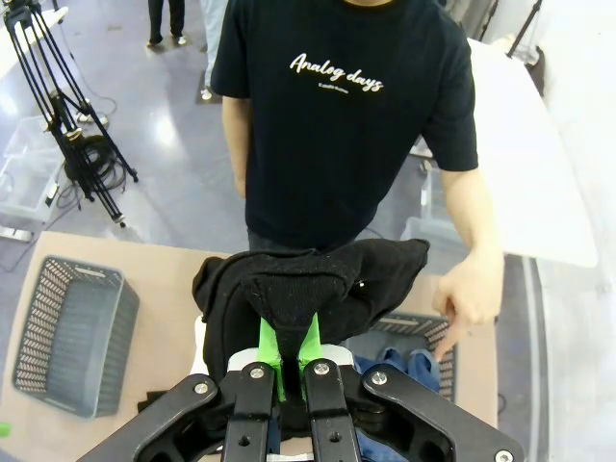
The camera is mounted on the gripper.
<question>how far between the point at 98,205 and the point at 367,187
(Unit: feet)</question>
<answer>5.5</answer>
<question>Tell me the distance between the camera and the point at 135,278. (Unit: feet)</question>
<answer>2.4</answer>
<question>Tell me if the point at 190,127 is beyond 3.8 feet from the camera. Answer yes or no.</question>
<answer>Yes.</answer>
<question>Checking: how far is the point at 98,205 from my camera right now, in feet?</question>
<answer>5.7</answer>
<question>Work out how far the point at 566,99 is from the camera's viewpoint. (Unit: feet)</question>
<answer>5.3</answer>
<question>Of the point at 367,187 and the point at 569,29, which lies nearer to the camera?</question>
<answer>point at 367,187</answer>
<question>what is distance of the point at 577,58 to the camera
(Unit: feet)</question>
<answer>4.7</answer>
